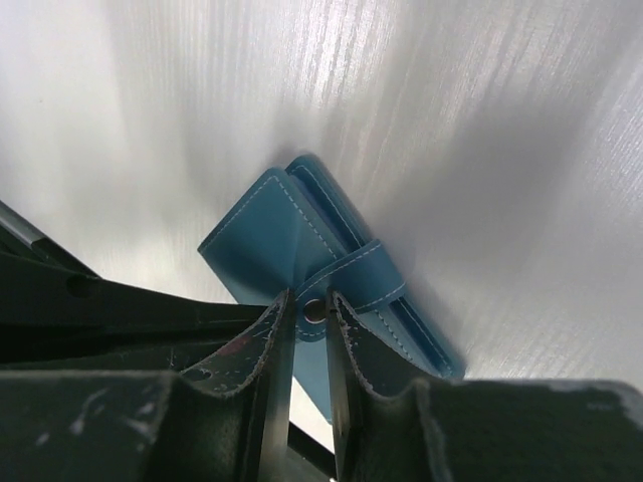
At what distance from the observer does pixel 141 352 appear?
0.426ft

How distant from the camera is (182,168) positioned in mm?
192

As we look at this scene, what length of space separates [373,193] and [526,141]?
51 mm

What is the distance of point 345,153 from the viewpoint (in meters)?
0.138

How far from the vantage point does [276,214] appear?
0.154 m

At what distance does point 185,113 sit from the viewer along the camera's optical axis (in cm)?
17.5

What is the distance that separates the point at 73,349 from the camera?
0.122 metres

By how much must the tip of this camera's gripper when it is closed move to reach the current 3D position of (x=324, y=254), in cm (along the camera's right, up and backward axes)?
(0.5, 1.6, 0.2)

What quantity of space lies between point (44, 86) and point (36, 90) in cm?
1.3

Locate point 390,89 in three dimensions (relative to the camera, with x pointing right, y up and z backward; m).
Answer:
(0.021, 0.047, -0.120)

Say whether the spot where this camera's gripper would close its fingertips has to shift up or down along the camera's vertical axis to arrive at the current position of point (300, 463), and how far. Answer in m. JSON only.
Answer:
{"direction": "down", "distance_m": 0.117}

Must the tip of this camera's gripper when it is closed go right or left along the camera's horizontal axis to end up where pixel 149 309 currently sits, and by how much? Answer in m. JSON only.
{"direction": "left", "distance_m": 0.054}

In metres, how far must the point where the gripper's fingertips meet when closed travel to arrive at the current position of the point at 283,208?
0.036

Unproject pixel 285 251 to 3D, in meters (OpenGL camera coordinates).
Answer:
(-0.014, -0.003, -0.156)

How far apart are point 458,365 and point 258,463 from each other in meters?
0.104

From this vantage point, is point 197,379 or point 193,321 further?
point 193,321

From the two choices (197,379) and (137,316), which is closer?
(197,379)

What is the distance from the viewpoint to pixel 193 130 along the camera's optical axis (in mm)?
176

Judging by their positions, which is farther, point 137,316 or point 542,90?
point 137,316

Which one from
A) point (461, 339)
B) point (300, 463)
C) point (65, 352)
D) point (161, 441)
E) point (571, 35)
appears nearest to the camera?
point (161, 441)

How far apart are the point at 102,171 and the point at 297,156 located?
0.150 metres

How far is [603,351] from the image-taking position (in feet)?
0.382

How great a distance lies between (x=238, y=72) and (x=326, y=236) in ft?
0.232

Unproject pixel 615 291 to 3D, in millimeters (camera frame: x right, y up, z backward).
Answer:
(82, -13, -108)

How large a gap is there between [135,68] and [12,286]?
11.9 cm

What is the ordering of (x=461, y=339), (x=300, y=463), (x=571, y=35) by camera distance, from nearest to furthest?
1. (x=571, y=35)
2. (x=461, y=339)
3. (x=300, y=463)

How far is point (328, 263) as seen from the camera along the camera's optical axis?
147 mm
